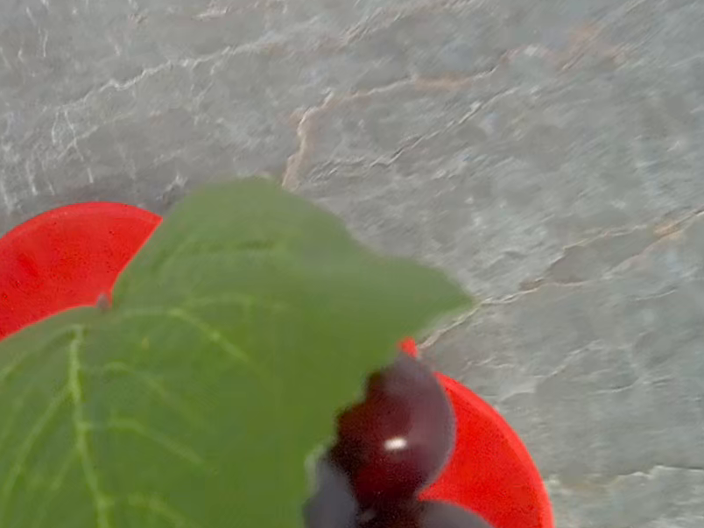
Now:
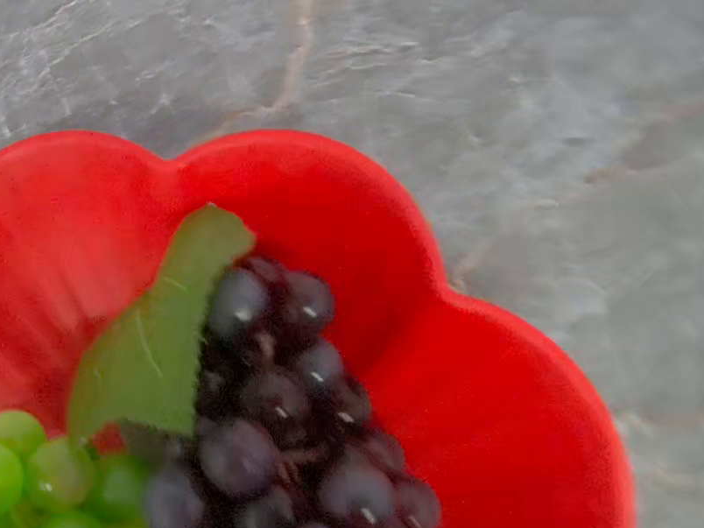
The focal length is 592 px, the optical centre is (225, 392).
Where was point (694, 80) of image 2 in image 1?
[604, 218]
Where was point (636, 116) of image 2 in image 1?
[559, 241]
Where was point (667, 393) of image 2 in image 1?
[580, 463]
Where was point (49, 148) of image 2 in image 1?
[91, 215]
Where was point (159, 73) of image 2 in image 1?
[175, 157]
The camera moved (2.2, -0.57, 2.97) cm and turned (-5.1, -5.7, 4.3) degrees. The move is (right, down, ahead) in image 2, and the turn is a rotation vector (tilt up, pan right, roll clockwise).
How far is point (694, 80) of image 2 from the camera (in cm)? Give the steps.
Match in image 1: (604, 218)
Lens distortion: small, but non-square pixels can throw off triangulation
Estimated depth ≈ 20.5 cm
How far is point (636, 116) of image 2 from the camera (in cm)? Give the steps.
Match in image 1: (559, 241)
Lens distortion: small, but non-square pixels can throw off triangulation
Estimated depth ≈ 20.6 cm
